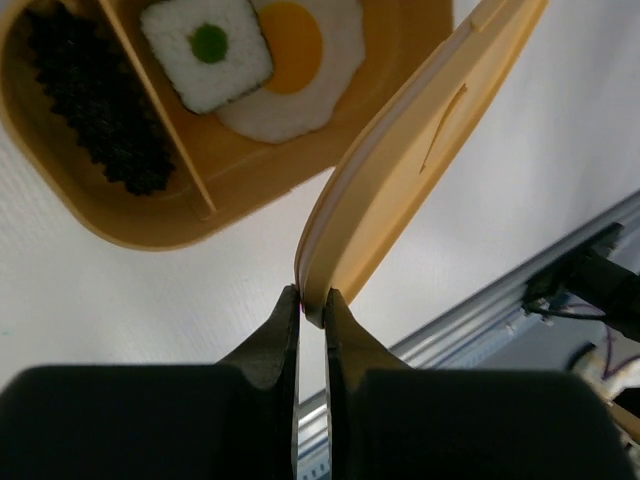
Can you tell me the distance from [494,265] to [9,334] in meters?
0.417

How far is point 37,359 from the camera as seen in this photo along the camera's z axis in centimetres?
20.5

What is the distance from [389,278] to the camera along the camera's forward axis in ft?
1.096

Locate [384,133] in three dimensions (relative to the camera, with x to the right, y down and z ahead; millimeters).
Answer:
(18, -31, 111)

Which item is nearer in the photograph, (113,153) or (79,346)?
(113,153)

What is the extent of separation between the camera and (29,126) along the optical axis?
14.0 cm

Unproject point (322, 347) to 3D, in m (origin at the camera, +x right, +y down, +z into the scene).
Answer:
(0.001, 0.088, 0.332)

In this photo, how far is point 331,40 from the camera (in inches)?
7.49

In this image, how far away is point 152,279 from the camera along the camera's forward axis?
21.7 centimetres

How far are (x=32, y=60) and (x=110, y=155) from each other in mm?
41

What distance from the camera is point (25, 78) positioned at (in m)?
0.142

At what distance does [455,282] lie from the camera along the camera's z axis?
15.69 inches

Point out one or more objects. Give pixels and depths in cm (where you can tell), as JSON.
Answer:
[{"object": "fried egg", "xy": [300, 70], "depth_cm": 19.0}, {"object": "yellow-orange lid", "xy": [420, 150]}, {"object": "lunch box", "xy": [150, 225], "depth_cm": 16.8}]

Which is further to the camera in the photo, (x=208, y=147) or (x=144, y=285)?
(x=144, y=285)

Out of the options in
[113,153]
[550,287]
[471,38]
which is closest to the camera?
[471,38]

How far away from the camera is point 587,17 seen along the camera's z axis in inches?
11.85

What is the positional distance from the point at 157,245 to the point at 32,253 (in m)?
0.070

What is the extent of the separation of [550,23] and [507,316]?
1.167 feet
